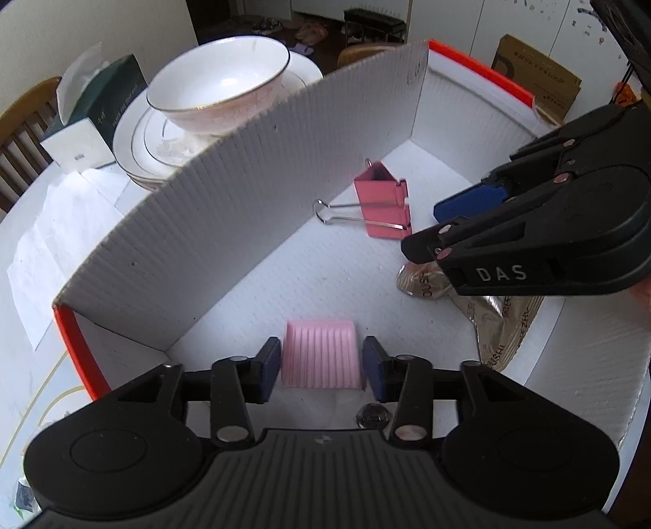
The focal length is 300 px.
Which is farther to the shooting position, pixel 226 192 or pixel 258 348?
pixel 258 348

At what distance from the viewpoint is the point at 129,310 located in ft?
0.440

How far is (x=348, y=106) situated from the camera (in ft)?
0.537

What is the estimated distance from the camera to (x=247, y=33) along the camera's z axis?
181.1cm

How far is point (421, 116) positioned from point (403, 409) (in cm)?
23.9

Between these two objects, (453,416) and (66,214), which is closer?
(453,416)

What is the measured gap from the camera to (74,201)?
24.4cm

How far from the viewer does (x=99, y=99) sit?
0.217m

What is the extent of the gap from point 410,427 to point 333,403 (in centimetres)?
11.9

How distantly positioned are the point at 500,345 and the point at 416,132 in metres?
0.192

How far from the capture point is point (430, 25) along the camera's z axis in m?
1.198

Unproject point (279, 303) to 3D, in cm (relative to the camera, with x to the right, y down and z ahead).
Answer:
(-2.8, 2.1, 19.9)

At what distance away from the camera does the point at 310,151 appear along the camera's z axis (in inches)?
6.65

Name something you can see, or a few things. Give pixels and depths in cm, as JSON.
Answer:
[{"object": "pink ribbed block", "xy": [321, 356], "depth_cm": 15.8}]

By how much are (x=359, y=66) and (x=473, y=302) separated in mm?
161

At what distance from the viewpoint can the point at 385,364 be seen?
107mm

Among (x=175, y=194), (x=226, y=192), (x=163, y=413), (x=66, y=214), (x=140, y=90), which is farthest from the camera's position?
(x=140, y=90)

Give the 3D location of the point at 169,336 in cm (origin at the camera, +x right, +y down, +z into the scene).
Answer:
(-10.0, 4.3, 17.8)
